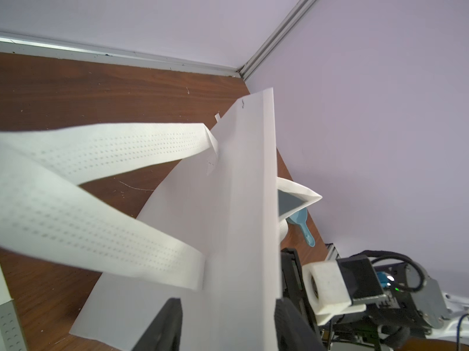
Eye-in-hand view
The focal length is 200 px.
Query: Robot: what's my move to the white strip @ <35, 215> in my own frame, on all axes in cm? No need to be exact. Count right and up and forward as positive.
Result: [-7, +5, +0]
